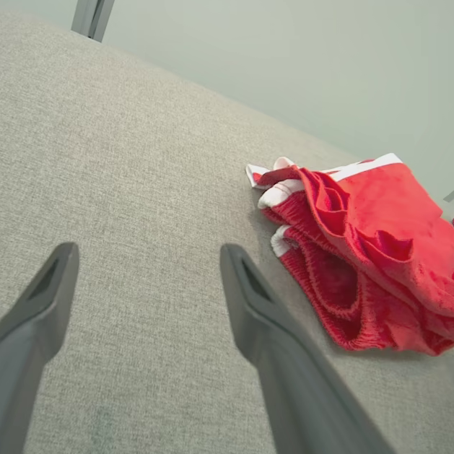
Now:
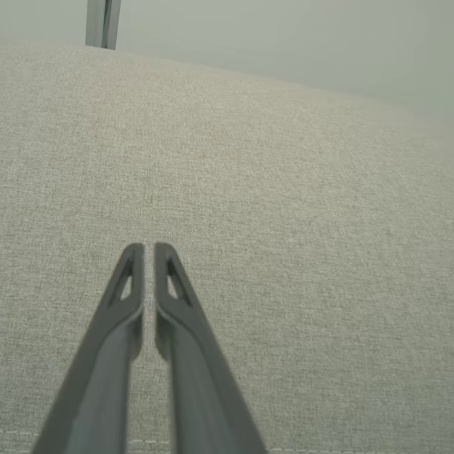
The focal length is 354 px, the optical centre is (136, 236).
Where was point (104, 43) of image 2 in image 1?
[91, 32]
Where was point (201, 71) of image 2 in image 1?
[185, 88]
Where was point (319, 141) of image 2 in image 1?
hidden
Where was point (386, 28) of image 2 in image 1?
[368, 82]
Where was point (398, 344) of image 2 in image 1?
hidden
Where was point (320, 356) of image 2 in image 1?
[252, 438]
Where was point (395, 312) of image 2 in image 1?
hidden
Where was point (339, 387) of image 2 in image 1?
out of view
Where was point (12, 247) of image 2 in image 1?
out of view
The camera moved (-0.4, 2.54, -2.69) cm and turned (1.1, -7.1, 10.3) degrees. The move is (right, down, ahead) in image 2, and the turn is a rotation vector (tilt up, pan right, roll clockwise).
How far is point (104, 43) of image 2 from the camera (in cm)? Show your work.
In image 1: (91, 32)
Lens distortion: small
With the camera's turn undone = (91, 32) rotated by (-1.1, 7.1, -10.3) degrees = (101, 51)
Shift in y = 51 - 43 = 8 px, too small to triangulate
Depth: about 71.4 cm
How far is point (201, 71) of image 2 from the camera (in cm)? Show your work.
In image 1: (185, 88)
Lens distortion: small
With the camera's turn undone = (185, 88) rotated by (-1.1, 7.1, -10.3) degrees = (203, 83)
Shift in y = 83 - 71 = 12 px
Pixels from centre = 83 - 236 = -153 px
Depth = (focal length * move down - pixels from centre * move ahead) / shift = (354 * 2.54 - (-153) * (-2.69)) / 12 = (899.16 - 411.57) / 12 = 487.59 / 12 = 40.6 cm
